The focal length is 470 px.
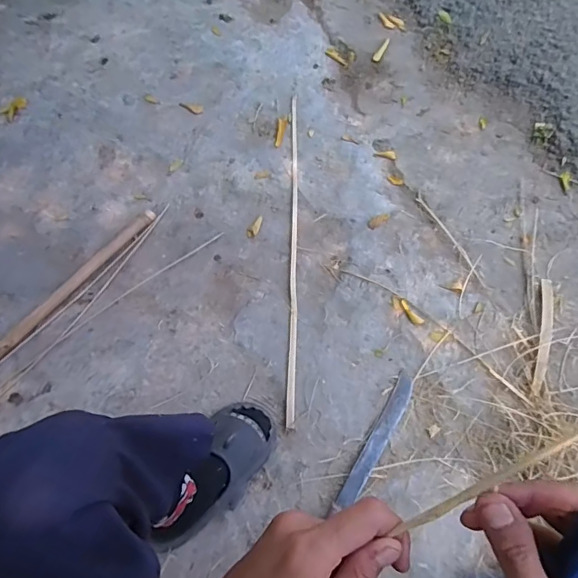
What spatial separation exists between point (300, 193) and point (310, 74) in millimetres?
426

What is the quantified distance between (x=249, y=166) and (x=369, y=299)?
0.46 meters

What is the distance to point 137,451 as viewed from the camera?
50.6 cm

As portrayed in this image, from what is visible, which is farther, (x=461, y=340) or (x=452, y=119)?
(x=452, y=119)

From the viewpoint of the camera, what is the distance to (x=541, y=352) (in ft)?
3.25

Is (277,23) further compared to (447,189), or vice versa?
(277,23)

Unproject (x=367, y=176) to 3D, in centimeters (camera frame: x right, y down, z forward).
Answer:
(20.0, -28.5, 119.9)

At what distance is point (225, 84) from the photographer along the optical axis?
1300mm

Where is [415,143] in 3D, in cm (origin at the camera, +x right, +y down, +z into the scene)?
(33.2, -38.3, 124.4)

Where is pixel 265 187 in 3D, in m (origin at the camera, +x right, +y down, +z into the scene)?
(-0.057, -0.251, 1.170)

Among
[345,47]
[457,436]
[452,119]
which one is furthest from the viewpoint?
[345,47]

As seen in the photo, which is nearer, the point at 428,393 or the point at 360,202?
the point at 428,393

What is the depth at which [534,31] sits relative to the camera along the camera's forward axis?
1310 mm

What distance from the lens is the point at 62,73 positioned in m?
1.28

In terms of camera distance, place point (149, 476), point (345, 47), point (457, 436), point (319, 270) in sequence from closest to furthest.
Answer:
point (149, 476) → point (457, 436) → point (319, 270) → point (345, 47)

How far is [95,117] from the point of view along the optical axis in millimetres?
1238

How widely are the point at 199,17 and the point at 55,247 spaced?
0.83 meters

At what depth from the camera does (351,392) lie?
951 mm

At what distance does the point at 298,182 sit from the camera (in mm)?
1170

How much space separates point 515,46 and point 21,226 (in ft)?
4.47

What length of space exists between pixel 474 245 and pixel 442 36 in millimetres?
678

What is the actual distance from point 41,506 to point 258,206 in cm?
87.7

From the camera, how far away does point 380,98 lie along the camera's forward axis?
1304 mm
